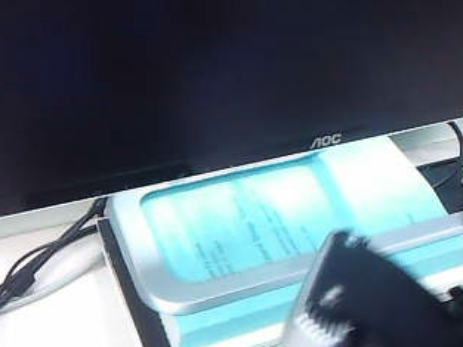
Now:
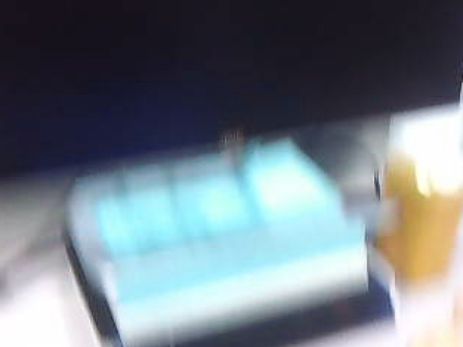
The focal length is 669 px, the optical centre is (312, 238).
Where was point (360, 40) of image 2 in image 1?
out of view
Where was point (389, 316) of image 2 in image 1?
out of view
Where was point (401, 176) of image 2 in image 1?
out of view
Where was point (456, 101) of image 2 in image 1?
out of view
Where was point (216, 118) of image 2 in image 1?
[313, 113]
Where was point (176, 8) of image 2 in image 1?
out of view
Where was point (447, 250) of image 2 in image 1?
out of view
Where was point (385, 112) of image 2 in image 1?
out of view
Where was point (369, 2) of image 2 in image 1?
out of view
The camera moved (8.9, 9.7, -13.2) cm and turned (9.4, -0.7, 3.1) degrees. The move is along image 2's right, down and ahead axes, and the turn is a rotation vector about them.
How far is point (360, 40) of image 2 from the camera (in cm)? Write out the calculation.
Same point in image 1: out of view, so can't triangulate
Estimated depth ≈ 62.0 cm
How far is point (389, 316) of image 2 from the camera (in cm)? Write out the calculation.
Same point in image 1: out of view, so can't triangulate
Estimated depth ≈ 70.1 cm
